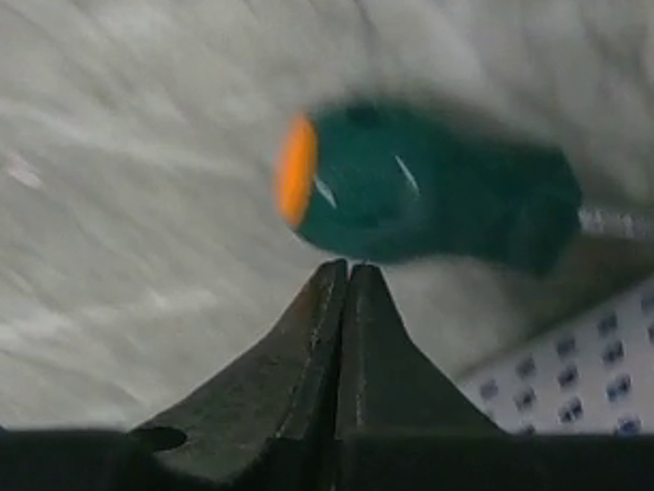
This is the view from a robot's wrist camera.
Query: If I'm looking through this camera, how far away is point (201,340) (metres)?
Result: approx. 0.229 metres
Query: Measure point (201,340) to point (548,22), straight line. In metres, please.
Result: approx. 0.122 metres
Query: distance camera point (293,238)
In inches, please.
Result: approx. 8.1 inches
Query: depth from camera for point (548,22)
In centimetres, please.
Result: approx. 16.8 centimetres
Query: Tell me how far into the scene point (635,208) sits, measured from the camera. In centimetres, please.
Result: approx. 19.3 centimetres
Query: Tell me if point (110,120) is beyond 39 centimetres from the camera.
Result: no
